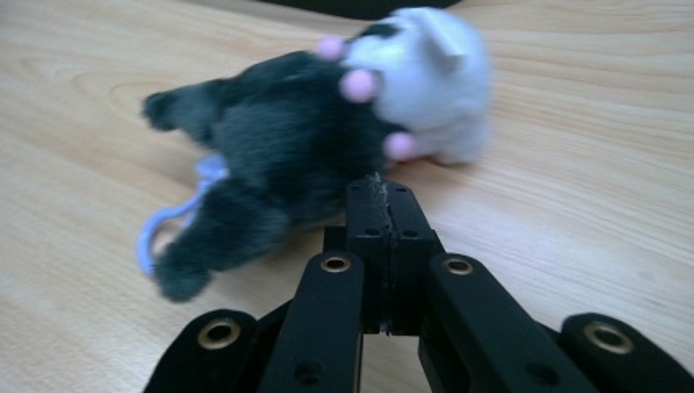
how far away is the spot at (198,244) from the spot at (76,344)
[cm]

6.8

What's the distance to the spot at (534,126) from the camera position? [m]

0.153

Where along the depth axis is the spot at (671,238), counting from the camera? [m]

0.125

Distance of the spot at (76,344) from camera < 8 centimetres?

no

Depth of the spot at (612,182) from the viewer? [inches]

5.4

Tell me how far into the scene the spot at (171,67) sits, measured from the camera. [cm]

19.7

